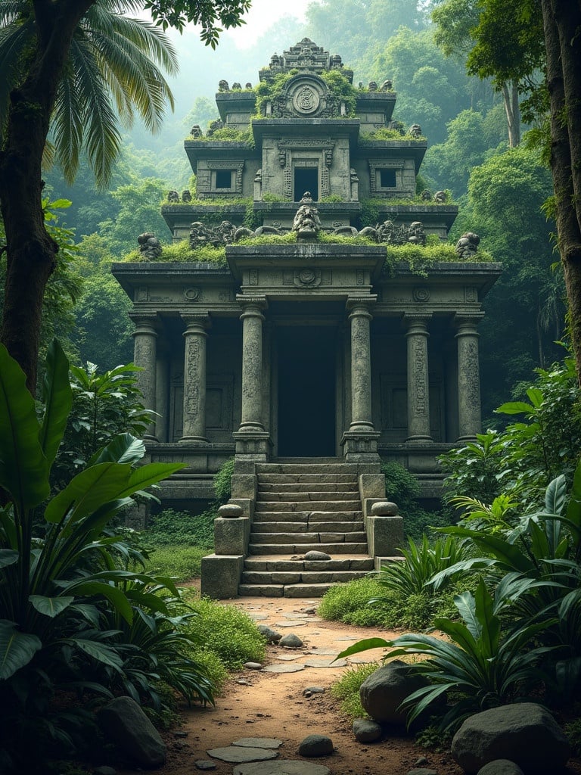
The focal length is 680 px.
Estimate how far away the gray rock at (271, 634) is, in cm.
703.1
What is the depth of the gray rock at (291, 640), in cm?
685.5
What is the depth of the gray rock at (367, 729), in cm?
409.8
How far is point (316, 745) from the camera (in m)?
3.875
